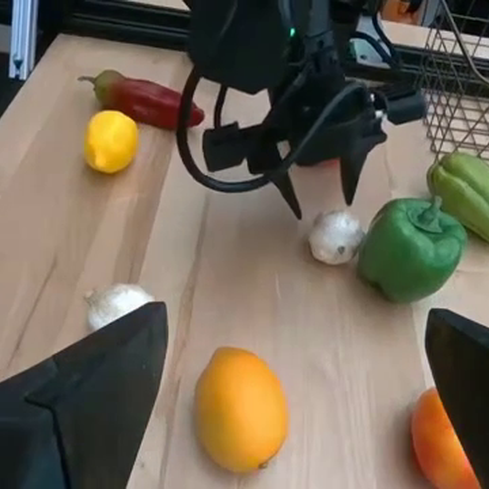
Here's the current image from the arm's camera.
Q: How far is it from the fingertips to the white garlic bulb at [114, 300]?
A: 22.4 centimetres
Q: How far is it from the fingertips to the green pepper at [413, 243]?
A: 24.3 centimetres
Q: How far is it from the fingertips to the red pepper at [141, 99]?
A: 42.0 centimetres
